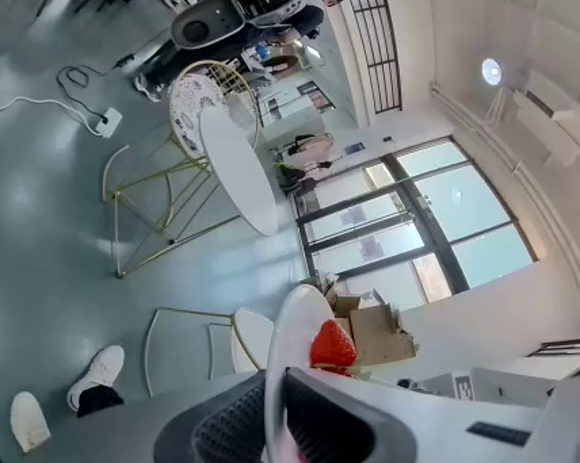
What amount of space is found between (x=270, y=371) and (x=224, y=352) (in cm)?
128.8

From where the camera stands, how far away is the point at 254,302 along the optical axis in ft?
5.870

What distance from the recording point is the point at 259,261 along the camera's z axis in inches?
89.85

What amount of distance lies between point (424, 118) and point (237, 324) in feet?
21.605

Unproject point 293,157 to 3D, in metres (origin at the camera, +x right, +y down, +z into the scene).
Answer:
(0.086, -1.729, 4.783)

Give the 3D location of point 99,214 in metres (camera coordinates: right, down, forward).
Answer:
(-0.824, -0.112, 0.705)

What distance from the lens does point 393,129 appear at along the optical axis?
493.4cm

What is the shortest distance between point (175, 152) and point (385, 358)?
319.1 cm

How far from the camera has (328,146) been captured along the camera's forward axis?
15.721 feet

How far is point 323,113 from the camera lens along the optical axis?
578.9 centimetres

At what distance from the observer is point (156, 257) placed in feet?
3.020

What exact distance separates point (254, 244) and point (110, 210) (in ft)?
5.311

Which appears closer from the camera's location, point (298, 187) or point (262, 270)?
point (262, 270)

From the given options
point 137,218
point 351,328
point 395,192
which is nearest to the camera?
point 137,218

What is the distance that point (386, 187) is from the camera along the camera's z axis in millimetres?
4525

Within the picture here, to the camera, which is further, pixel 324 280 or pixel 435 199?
pixel 435 199

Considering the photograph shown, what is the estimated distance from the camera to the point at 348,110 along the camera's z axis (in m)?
5.299

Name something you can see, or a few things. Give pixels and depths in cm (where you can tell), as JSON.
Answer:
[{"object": "plate", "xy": [298, 325]}, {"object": "strawberry", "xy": [329, 347], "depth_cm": 13.5}]
